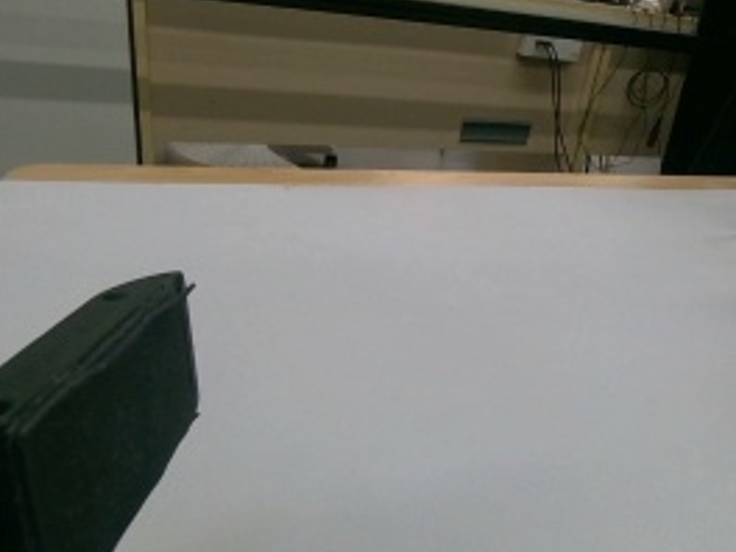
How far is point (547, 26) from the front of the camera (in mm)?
1209

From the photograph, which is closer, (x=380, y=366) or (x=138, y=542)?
(x=138, y=542)

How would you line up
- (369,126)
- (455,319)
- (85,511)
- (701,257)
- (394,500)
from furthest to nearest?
1. (369,126)
2. (701,257)
3. (455,319)
4. (394,500)
5. (85,511)

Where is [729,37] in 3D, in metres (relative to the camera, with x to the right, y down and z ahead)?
(0.843, -0.557, 1.323)

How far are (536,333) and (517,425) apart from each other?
76 mm

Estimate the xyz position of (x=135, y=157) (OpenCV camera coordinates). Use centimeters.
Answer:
(-53.4, -27.5, 143.5)

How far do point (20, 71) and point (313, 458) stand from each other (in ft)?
4.456

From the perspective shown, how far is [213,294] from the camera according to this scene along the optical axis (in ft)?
1.047

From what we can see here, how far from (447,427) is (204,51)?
4.382ft

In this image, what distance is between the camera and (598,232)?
448mm

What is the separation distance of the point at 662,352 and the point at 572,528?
0.140 metres

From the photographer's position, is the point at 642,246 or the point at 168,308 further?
the point at 642,246

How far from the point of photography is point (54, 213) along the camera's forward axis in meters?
0.382

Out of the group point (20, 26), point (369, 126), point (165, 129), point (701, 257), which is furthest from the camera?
point (369, 126)

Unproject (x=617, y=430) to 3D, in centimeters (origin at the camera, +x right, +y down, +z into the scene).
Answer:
(10.7, 6.6, 25.2)

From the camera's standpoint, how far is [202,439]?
0.230m

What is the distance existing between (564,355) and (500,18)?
3.443ft

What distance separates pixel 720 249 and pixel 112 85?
128.3cm

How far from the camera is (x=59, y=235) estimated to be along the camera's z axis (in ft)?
1.171

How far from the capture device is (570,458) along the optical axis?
0.772 ft

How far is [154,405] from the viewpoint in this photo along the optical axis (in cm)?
8.3

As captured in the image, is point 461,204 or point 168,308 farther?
point 461,204

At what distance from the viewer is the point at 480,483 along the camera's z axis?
221 millimetres
